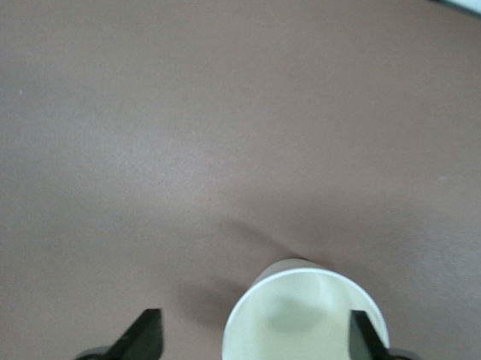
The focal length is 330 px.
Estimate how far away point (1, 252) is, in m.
0.229
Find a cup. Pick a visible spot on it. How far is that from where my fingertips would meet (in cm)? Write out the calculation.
Where the fingertips would meet: pixel (255, 329), depth ≈ 16.4 cm
Cup: pixel (285, 354), depth ≈ 20.8 cm
Ahead = object depth - fingertip depth = 20.8 - 16.4 = 4.4 cm
Right of the fingertips ≈ 1.6 cm
Down from the fingertips ≈ 3.3 cm
Total distance = sqrt(ahead^2 + right^2 + down^2) = sqrt(4.4^2 + 1.6^2 + 3.3^2) = 5.7 cm
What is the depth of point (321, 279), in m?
0.232
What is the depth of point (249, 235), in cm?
23.3
